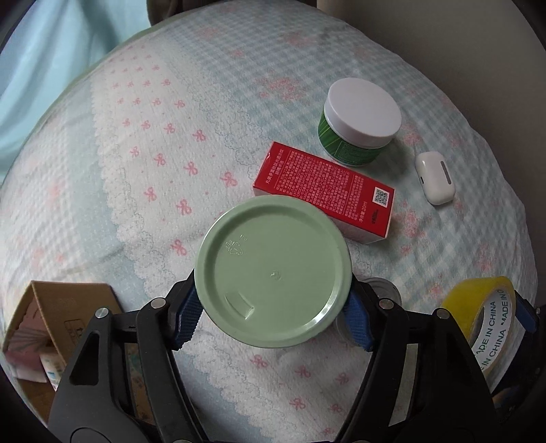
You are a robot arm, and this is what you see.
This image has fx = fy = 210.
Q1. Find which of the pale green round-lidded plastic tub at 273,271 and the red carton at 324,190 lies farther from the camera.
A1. The red carton

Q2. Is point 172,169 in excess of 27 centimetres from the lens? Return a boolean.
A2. False

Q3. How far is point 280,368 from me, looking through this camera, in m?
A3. ~0.141 metres

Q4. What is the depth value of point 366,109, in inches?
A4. ~5.7 inches

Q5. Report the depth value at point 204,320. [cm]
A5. ~15.3 centimetres

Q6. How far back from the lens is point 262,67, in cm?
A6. ~22.4 centimetres

